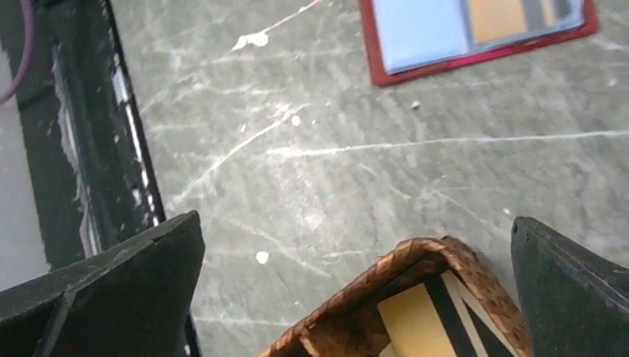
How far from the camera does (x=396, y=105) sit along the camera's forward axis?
1.250 feet

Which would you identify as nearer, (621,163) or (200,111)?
(621,163)

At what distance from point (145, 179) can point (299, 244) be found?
0.156m

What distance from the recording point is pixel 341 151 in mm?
393

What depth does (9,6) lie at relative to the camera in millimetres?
564

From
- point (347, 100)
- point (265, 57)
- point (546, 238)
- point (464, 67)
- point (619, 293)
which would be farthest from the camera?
point (265, 57)

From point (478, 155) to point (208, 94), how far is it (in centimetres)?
23.0

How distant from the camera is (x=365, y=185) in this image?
1.251 ft

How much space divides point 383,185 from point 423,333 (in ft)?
0.341

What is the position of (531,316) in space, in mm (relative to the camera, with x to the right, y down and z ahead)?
(53, 34, 126)

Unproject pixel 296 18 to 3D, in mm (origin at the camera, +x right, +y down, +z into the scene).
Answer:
(-14, -129, 427)

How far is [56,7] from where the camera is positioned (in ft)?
1.769

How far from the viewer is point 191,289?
150 mm

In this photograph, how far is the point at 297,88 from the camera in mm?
417

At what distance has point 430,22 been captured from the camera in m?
0.368

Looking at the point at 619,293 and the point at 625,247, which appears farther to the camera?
the point at 625,247

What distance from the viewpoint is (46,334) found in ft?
0.281

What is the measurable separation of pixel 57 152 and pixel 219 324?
0.746 feet

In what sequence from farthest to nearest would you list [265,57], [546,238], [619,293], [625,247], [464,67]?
1. [265,57]
2. [464,67]
3. [625,247]
4. [546,238]
5. [619,293]

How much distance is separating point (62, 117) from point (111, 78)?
2.31 inches

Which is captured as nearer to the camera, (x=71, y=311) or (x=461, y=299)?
(x=71, y=311)

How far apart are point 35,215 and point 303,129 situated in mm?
268

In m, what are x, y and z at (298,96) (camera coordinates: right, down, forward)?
(-0.011, -0.064, 0.415)
